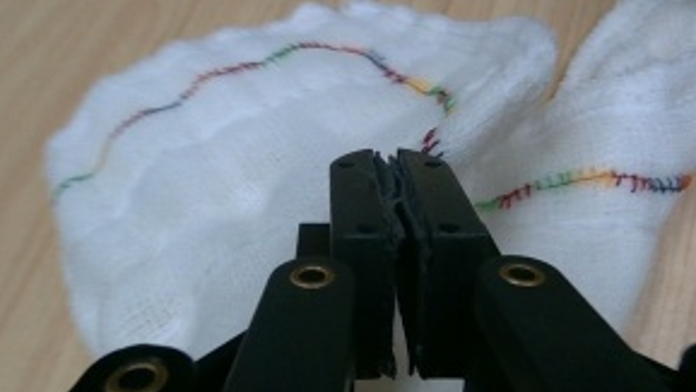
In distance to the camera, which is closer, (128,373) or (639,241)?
(128,373)

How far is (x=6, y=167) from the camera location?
20.1 cm

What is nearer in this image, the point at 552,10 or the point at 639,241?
the point at 639,241

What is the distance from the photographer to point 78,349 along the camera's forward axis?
0.157 m

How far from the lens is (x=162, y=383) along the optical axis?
0.059 metres

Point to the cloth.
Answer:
(225, 162)

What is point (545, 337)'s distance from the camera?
6.3 centimetres

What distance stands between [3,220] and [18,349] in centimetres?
5.3

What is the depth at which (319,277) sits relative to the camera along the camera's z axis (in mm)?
77

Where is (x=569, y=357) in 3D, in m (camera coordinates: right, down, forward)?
(0.026, 0.019, 0.060)

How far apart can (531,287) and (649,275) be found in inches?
3.20

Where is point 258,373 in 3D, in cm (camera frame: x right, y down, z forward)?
(-1.0, 2.0, 5.8)

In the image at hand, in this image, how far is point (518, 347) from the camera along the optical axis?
2.50 inches

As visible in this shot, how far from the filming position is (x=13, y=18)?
0.813ft

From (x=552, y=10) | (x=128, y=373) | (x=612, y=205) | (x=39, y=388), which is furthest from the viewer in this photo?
(x=552, y=10)

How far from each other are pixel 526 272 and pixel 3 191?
7.73 inches

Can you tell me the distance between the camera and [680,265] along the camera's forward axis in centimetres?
13.3

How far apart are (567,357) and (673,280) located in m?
0.092
